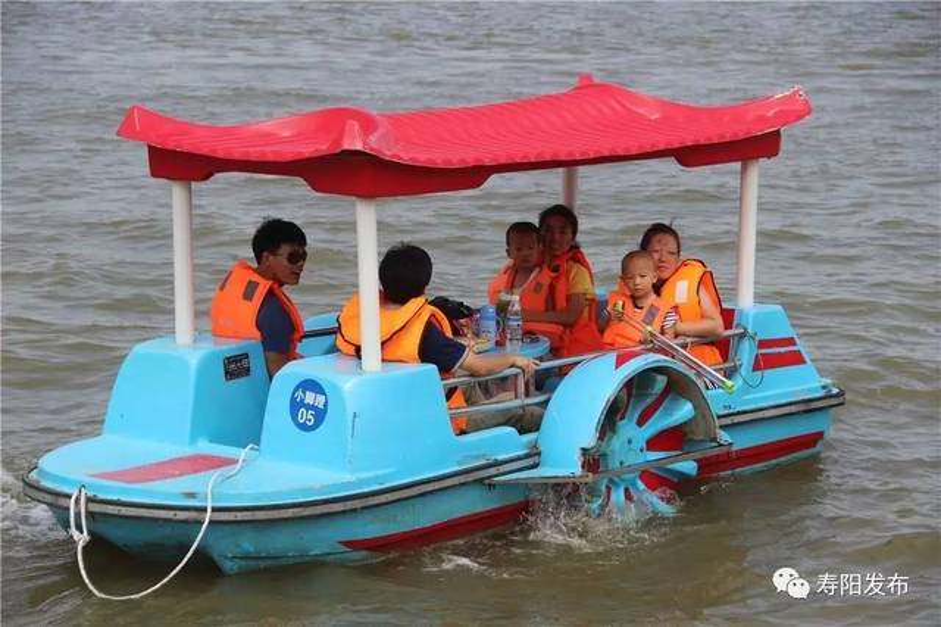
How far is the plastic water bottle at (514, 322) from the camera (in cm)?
1178.9
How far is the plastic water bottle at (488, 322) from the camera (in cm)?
1176.5
